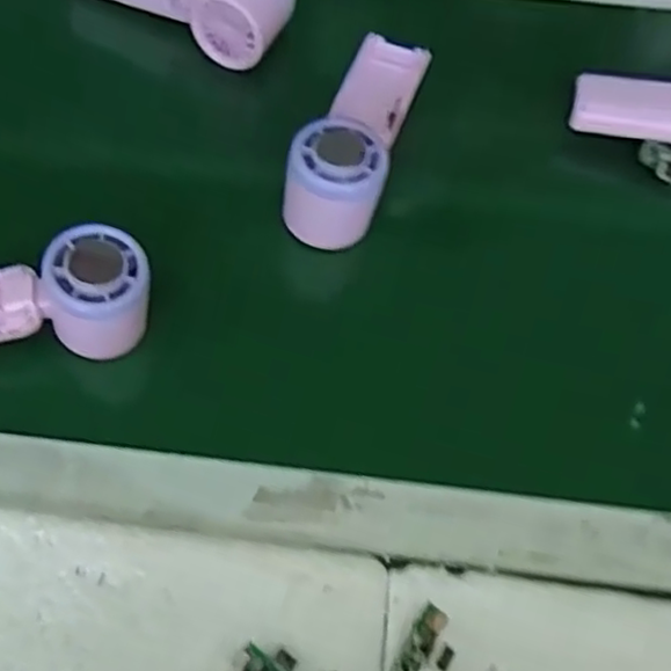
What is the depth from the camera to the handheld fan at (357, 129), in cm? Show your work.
Edge pixels: (383, 37), (307, 246)
Physical span parallel to the image plane ≈ 14.0 cm
Apparent span = √((383 - 307)² + (246 - 37)²) = 222 px
Focal length ≈ 740 px
Distance from the camera = focal length · physical span / apparent span = 740 · 14.0 / 222 = 46.7 cm
